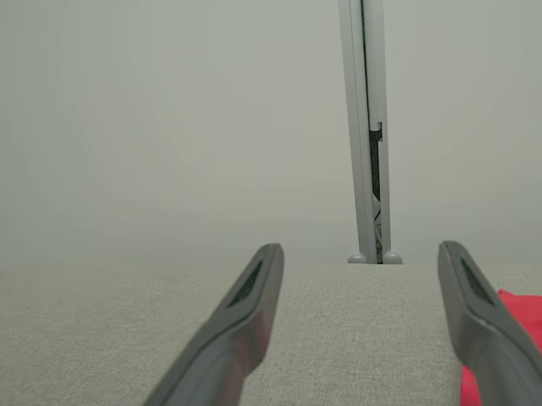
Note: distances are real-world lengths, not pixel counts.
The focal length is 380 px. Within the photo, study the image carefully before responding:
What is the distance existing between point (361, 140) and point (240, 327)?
25.63 inches

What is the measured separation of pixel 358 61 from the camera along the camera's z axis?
65.1 cm

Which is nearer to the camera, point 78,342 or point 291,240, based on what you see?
point 78,342

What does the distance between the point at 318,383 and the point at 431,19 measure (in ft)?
1.895

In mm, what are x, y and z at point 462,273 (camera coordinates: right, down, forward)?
(46, 17, 85)

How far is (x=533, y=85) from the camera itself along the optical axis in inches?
22.13

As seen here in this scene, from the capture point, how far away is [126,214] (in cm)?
89.2

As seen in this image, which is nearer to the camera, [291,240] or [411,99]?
[411,99]

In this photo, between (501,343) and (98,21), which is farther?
(98,21)

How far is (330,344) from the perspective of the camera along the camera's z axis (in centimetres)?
31.9

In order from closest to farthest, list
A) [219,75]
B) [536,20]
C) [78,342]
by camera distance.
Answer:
[78,342] < [536,20] < [219,75]

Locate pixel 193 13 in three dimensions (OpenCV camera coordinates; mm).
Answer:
(-127, -323, 710)

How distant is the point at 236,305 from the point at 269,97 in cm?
66.3

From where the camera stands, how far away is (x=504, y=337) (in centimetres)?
6.6

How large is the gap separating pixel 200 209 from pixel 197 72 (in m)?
0.264

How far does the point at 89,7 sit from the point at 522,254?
2.991 ft

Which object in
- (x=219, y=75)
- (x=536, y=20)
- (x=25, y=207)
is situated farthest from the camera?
(x=25, y=207)

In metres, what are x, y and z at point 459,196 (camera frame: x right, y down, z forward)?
(0.347, -0.014, 0.662)

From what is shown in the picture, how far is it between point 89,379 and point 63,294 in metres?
0.205

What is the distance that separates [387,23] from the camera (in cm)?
61.7

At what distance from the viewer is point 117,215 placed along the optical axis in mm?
900

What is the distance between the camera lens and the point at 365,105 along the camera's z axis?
26.48 inches

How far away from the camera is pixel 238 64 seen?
713 mm
